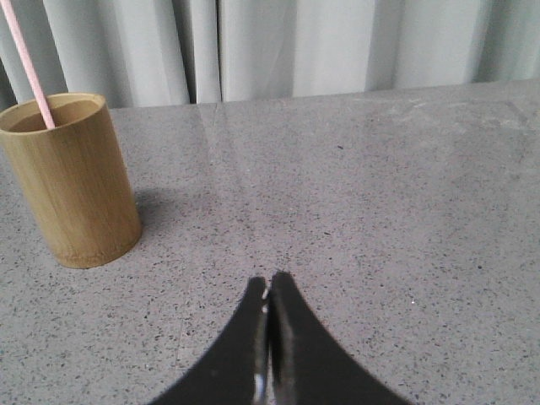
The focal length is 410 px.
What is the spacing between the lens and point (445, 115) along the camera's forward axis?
581mm

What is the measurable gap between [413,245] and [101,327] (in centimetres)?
25.8

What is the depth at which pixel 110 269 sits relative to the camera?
1.162 ft

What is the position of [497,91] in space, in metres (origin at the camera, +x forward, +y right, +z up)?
(0.647, 0.355, 0.156)

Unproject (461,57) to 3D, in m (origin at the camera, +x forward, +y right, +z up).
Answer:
(0.665, 0.309, 0.214)

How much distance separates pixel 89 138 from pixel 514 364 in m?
0.325

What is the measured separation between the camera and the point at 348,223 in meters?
0.391

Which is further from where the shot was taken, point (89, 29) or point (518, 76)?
point (518, 76)

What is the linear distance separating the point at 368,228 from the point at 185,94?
42.1 cm

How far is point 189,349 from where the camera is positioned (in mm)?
285

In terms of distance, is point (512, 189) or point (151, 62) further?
point (151, 62)

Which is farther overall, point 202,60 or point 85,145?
point 202,60

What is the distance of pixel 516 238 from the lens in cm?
36.0

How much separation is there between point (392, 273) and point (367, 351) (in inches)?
3.05

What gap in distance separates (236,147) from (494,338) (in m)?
0.358

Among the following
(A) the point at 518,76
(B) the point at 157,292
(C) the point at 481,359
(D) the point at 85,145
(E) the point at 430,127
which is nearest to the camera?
(C) the point at 481,359

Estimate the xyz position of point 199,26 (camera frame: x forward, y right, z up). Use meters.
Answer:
(0.615, -0.100, 0.245)

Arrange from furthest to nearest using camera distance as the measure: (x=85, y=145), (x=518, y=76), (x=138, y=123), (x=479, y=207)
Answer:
(x=518, y=76) > (x=138, y=123) > (x=479, y=207) > (x=85, y=145)

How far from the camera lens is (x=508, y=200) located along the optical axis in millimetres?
407

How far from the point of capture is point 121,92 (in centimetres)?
70.1

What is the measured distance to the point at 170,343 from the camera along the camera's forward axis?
290 mm

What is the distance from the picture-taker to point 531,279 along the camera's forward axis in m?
0.320

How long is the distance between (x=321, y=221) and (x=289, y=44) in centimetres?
38.2
